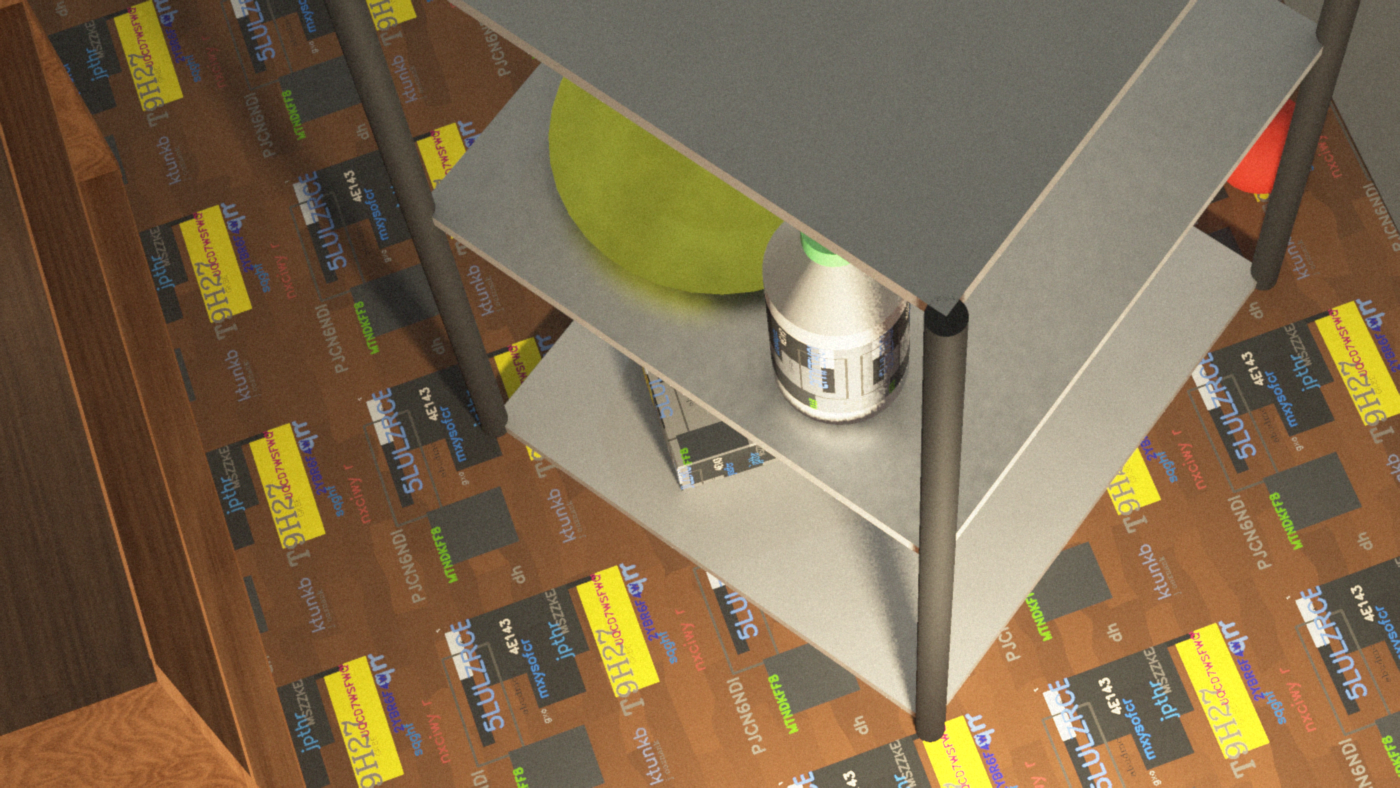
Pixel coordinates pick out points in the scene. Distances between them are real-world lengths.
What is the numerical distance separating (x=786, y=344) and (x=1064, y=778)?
0.417 m

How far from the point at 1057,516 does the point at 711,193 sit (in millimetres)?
352

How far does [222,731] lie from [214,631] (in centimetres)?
24.6

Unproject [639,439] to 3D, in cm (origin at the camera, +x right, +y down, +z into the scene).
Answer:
(-3.5, 2.7, 170.5)

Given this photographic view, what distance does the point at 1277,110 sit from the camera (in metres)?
1.442

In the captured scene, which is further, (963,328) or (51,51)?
(51,51)

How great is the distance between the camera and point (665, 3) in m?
1.149

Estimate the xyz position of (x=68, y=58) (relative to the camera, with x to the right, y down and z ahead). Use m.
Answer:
(-0.396, -0.211, 1.833)

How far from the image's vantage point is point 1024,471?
1.683 m

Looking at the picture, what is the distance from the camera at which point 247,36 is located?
1.831 m

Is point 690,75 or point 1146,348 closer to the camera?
point 690,75

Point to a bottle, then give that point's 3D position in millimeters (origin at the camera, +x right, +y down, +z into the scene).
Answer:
(832, 332), at (58, -27, 1287)

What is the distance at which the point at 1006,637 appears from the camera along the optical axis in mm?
1657

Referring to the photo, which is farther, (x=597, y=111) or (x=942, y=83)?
(x=597, y=111)

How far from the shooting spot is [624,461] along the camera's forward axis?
170.0 cm

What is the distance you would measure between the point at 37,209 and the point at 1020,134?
64.0 cm

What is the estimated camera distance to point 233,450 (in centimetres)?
172.9

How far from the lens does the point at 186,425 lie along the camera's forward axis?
5.659ft
